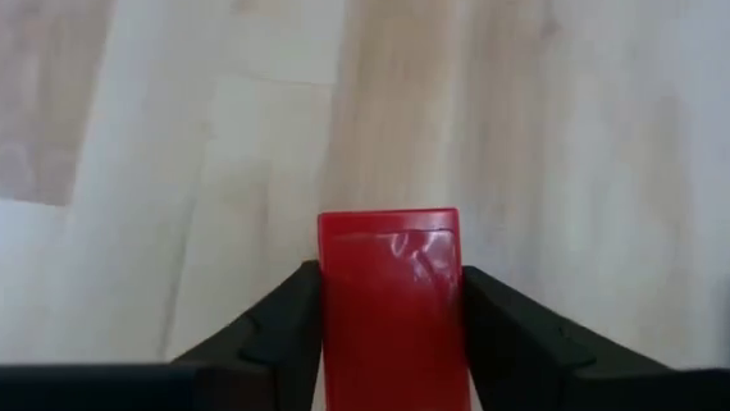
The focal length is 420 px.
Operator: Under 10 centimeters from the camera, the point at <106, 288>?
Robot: No
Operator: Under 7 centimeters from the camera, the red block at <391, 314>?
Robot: No
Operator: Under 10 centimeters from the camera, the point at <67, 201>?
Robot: No
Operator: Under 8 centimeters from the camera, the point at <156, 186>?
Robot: No
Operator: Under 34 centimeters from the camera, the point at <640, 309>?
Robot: Yes
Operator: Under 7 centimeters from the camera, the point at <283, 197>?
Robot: No
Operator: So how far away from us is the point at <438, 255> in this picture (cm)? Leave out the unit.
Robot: 10.0
